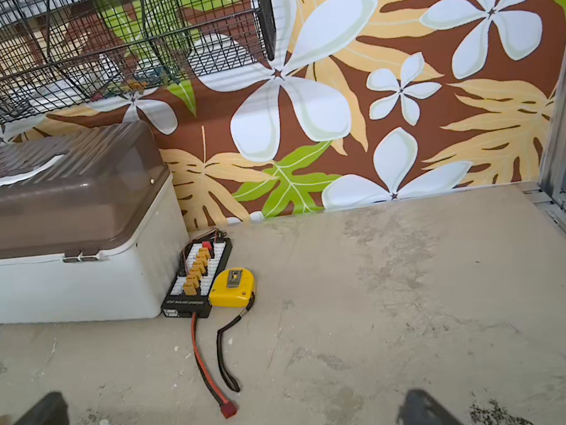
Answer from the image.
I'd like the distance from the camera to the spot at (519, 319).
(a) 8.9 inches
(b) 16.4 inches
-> b
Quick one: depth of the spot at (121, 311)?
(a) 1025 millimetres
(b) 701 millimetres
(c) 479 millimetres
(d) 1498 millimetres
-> c
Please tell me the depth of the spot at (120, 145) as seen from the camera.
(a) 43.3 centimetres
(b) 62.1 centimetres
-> a
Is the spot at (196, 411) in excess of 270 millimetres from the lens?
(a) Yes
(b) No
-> a
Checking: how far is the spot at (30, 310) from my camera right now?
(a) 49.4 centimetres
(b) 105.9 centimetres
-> a
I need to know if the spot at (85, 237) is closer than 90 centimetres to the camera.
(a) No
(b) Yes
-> b
